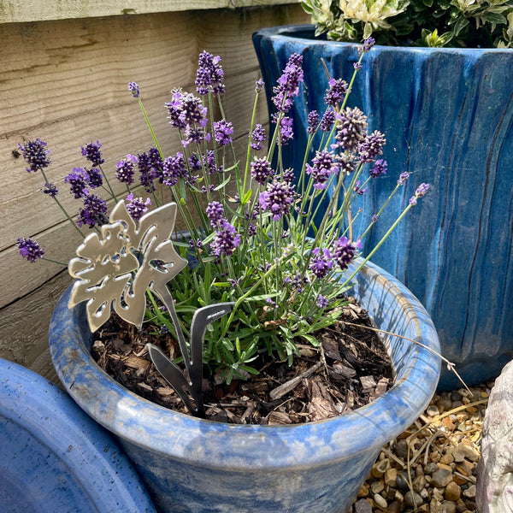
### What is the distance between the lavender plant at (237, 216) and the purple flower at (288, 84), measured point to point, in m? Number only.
0.138

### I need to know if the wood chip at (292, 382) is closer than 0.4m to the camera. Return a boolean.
False

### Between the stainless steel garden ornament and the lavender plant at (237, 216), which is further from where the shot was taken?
lavender plant

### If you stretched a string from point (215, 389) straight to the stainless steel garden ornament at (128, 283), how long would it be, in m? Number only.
0.162

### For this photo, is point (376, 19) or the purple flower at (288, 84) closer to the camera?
purple flower at (288, 84)

